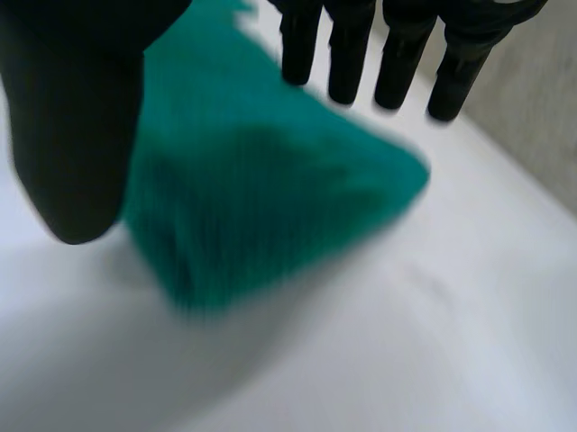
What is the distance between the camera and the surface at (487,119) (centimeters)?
Around 63.2 centimeters.

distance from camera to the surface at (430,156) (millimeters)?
382 millimeters, roughly.

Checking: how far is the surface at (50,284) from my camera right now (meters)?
It's 0.184 meters away.

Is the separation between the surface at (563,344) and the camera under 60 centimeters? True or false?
true

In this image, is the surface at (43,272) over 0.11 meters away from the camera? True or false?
true

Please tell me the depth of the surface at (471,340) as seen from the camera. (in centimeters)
Roughly 23.7 centimeters from the viewpoint.

